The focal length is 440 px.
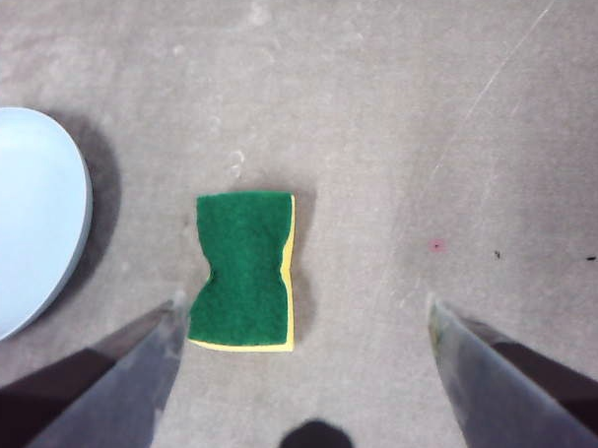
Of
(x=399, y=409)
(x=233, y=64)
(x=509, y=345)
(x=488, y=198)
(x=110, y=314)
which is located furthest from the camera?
(x=233, y=64)

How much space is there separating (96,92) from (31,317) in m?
0.199

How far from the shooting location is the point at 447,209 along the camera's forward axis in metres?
0.299

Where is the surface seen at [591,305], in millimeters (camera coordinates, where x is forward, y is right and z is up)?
(264, 175, -49)

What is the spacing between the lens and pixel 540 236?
0.281 metres

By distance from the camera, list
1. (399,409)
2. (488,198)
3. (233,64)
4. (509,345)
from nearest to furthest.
(509,345)
(399,409)
(488,198)
(233,64)

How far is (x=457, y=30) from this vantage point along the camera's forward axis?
0.334 metres

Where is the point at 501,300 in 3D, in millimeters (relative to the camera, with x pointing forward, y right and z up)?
(276, 127, -48)

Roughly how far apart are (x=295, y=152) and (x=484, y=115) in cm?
13.8

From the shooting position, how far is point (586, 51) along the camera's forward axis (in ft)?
1.005

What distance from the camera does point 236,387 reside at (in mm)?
299

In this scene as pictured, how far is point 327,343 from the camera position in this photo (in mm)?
294

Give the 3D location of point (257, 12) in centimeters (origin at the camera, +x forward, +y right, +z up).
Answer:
(38.3, -3.5, 18.2)

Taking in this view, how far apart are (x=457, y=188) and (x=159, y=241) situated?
22.3 centimetres

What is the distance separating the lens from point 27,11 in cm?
45.0

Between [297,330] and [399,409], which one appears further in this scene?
[297,330]

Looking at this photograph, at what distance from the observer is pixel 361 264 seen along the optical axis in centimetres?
30.3

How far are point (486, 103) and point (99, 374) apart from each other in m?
0.306

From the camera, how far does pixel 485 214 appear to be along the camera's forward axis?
0.292m

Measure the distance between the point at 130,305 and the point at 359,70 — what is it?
0.249 m

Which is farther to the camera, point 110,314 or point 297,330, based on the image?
point 110,314

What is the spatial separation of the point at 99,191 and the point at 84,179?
0.093 ft

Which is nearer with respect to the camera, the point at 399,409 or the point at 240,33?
the point at 399,409
